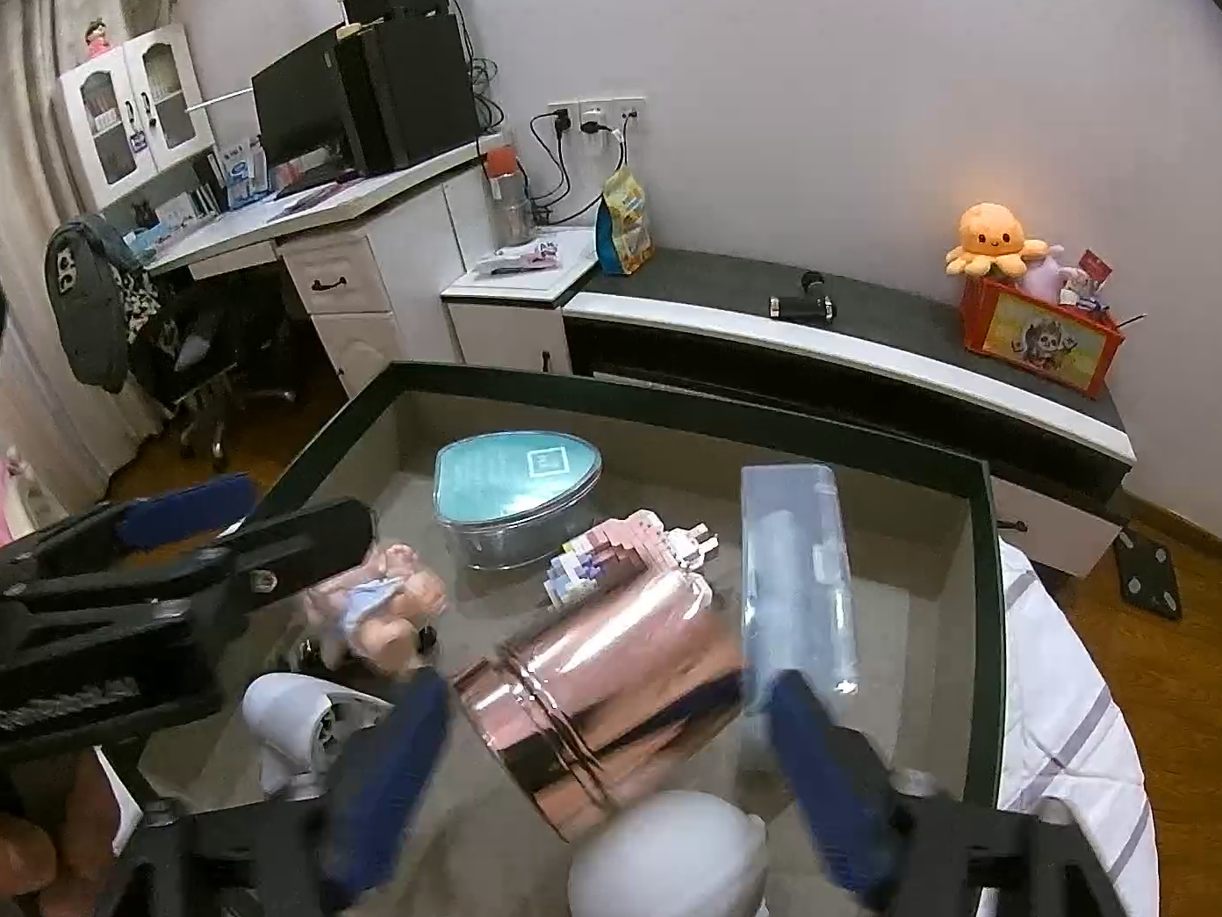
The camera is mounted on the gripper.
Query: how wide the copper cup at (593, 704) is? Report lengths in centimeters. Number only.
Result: 4.5
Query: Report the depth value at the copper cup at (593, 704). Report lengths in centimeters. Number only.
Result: 8.6
